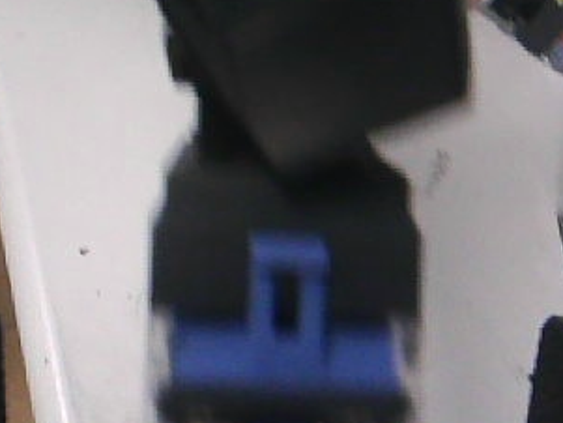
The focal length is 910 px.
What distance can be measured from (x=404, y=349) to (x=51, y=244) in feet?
0.811

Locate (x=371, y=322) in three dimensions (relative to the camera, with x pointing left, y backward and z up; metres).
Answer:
(-0.011, -0.117, -0.014)

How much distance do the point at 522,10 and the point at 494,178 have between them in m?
0.084

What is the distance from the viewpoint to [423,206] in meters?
0.385

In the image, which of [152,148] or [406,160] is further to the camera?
[406,160]

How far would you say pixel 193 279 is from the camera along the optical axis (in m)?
0.115

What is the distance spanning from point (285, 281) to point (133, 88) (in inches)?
10.63

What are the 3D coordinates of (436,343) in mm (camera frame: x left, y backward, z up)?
(-61, -363, -52)

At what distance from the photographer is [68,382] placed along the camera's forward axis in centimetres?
32.5

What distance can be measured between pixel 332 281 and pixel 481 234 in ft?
0.928

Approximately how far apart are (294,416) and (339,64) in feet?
0.151

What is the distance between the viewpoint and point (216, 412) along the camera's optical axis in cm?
11.8

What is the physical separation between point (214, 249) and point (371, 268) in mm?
20

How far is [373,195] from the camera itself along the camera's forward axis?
4.60 inches

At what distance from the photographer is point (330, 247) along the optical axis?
0.115m

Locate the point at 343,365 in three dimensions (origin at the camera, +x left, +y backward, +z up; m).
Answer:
(-0.008, -0.116, -0.019)

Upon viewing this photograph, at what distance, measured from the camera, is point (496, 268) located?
1.255 ft

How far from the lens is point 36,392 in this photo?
1.082 ft

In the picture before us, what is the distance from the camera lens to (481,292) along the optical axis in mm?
377

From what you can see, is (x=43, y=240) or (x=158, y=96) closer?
(x=43, y=240)
